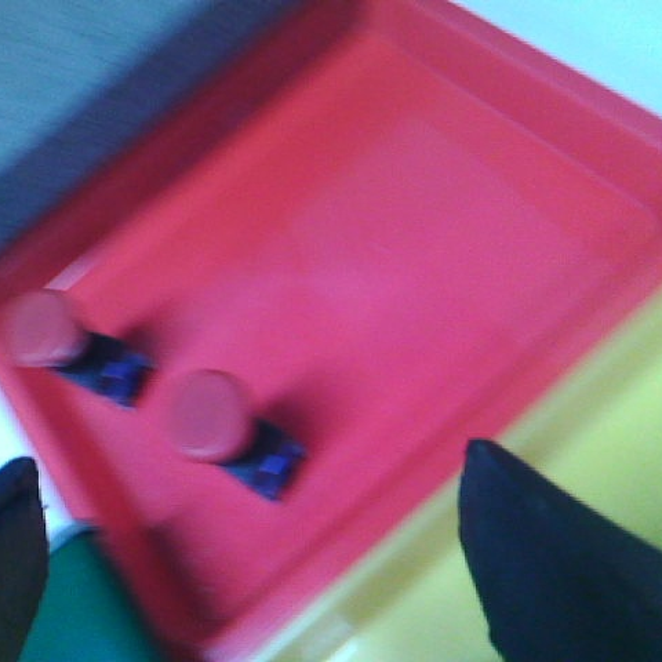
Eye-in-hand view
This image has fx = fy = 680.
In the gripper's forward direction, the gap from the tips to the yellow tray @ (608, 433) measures 157mm.
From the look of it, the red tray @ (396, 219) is 363mm from the camera.
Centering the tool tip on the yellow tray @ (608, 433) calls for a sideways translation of 150mm to the right.
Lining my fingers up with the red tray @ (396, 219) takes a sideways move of 76mm to the right.
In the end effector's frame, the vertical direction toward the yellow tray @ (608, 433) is down.
